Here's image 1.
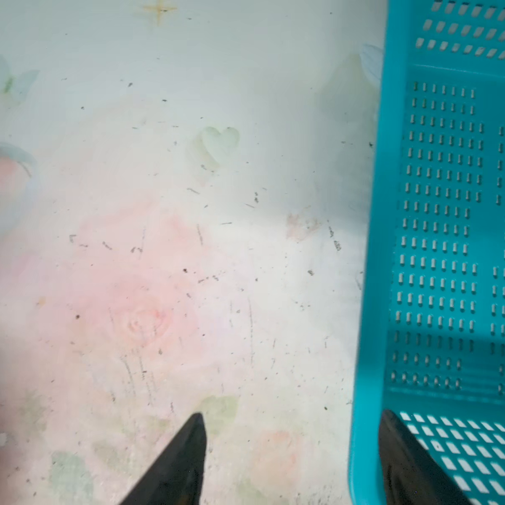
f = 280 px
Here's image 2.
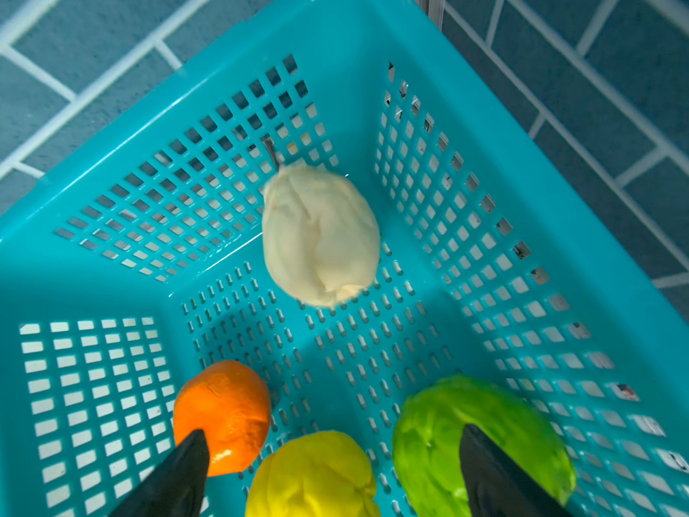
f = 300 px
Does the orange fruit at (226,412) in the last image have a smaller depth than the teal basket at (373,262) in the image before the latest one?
Nope
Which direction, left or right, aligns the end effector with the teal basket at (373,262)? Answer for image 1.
Right
